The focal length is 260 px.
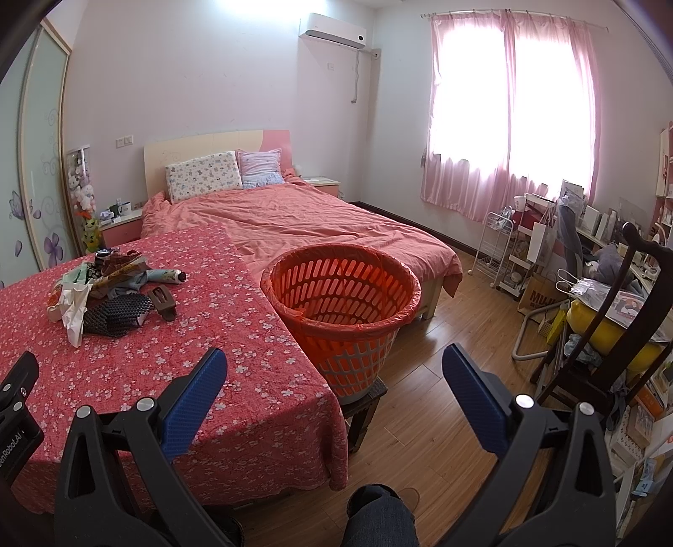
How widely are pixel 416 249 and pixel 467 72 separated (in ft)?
6.382

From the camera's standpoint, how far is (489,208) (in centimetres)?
184.3

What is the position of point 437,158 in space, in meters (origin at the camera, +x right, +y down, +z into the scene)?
(0.976, -1.118, 2.191)

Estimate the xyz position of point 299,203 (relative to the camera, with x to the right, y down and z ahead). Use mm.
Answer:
(-251, -486, 1722)

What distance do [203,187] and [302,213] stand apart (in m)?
0.982

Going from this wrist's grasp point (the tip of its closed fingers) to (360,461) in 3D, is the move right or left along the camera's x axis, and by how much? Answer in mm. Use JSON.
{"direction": "right", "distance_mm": 81}

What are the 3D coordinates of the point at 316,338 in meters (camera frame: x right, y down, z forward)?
(-0.025, 0.080, 0.321)

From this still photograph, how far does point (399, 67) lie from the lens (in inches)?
84.63

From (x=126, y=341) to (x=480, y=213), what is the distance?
236.3cm

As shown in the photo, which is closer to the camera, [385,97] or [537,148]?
[537,148]

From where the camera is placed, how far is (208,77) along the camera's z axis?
5.254ft

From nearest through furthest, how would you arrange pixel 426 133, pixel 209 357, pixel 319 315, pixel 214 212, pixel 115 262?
pixel 209 357, pixel 115 262, pixel 319 315, pixel 214 212, pixel 426 133

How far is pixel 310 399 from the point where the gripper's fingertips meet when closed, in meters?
0.122

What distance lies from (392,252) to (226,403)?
954 millimetres

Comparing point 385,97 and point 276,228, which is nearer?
point 276,228

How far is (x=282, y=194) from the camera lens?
189.0 centimetres

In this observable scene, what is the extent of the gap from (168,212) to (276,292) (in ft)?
5.029

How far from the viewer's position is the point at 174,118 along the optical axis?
1617 mm

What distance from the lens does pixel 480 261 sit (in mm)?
2022

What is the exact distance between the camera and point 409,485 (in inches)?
24.44

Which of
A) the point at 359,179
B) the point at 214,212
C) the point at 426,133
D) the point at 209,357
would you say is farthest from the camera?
the point at 359,179

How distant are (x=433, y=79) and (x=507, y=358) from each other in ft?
8.021

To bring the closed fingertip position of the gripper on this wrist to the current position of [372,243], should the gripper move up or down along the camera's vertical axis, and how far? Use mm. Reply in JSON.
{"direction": "up", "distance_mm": 171}

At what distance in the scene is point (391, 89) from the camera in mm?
2359

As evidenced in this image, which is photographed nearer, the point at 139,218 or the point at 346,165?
the point at 139,218

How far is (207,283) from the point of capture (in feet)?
1.226

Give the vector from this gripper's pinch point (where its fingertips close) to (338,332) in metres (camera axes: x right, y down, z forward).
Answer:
(0.002, 0.035, 0.187)
